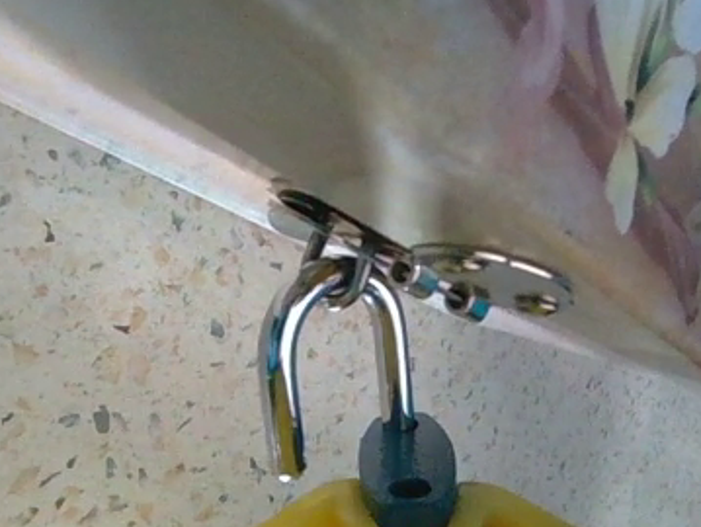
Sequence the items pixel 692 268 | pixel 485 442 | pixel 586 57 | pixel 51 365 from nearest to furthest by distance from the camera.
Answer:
pixel 586 57, pixel 692 268, pixel 51 365, pixel 485 442

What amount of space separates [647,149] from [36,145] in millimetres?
88

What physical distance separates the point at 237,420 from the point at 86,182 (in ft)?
0.192

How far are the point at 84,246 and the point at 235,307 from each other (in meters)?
0.034

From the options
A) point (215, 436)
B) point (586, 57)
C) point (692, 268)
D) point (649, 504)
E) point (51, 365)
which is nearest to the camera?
point (586, 57)

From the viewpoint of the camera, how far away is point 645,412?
1.072ft

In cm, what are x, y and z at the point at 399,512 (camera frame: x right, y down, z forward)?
(0.5, 2.6, 8.0)

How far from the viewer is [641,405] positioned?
320 millimetres

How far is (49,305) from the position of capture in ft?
0.405

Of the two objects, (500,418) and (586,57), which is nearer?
(586,57)

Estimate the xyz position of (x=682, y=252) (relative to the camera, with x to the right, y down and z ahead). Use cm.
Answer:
(4.0, -0.1, 8.9)

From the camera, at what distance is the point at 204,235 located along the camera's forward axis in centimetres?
14.2

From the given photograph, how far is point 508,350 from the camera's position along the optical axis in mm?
230

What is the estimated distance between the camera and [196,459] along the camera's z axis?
5.92 inches

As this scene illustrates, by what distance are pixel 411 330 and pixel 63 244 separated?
0.094 m

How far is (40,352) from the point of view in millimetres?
124

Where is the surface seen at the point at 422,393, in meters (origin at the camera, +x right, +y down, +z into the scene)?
(0.019, 0.034, 0.201)

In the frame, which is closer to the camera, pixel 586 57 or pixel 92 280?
pixel 586 57

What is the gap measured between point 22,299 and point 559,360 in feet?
0.603

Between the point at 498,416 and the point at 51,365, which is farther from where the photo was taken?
the point at 498,416

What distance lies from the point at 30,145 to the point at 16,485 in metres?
0.054

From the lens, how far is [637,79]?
72 millimetres

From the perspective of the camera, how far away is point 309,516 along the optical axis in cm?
8.2
